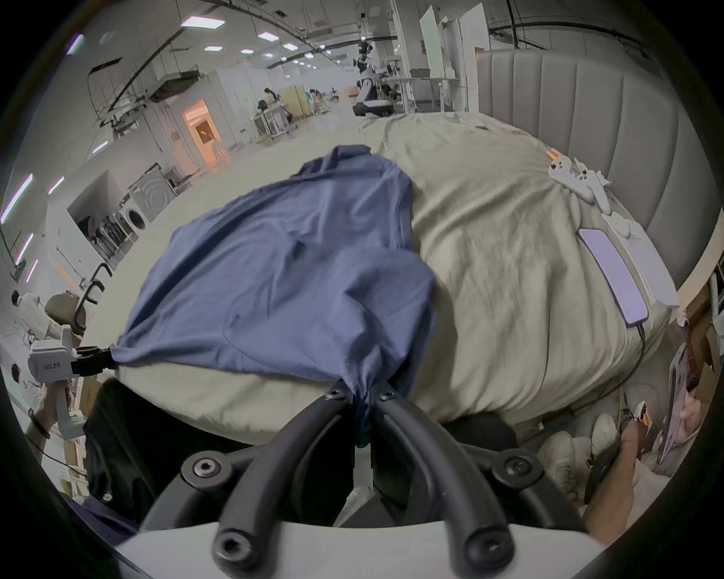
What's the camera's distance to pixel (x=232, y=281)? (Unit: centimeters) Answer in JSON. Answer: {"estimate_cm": 27.4}
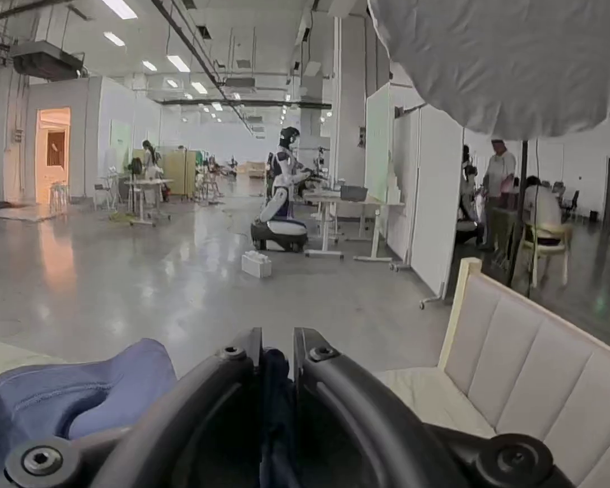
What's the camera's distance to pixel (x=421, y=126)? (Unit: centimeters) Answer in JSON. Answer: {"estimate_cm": 305.4}
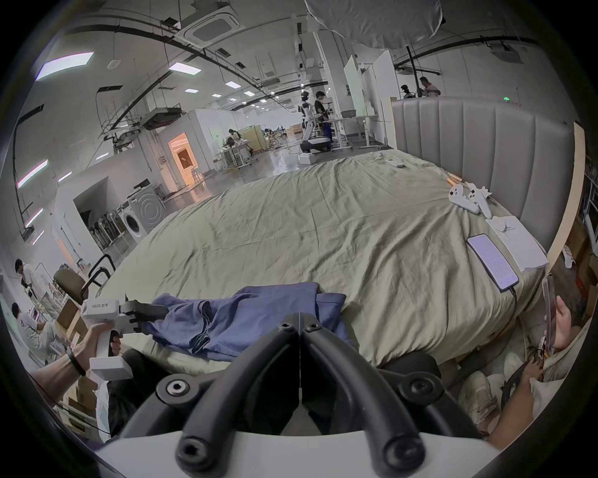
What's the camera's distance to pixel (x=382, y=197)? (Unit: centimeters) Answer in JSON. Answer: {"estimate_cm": 55.2}
